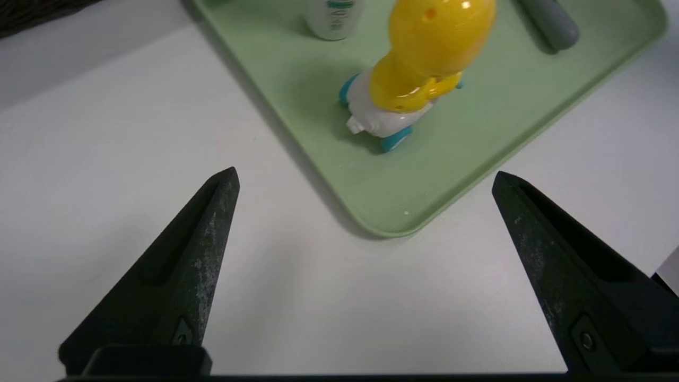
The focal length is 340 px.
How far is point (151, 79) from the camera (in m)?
0.24
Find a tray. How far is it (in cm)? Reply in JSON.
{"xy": [394, 187], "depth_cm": 24.9}
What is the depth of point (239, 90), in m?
0.25
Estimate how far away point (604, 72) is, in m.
0.31
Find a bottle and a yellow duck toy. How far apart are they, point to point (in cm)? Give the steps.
Bottle: pixel (333, 15), depth ≈ 24.6 cm
Yellow duck toy: pixel (439, 28), depth ≈ 15.9 cm
Difference across the image ≈ 7.3 cm
Depth difference = 24.6 − 15.9 = 8.7 cm
Distance = √(difference across the image² + depth difference²) = √(7.3² + 8.7²) = 11.4 cm
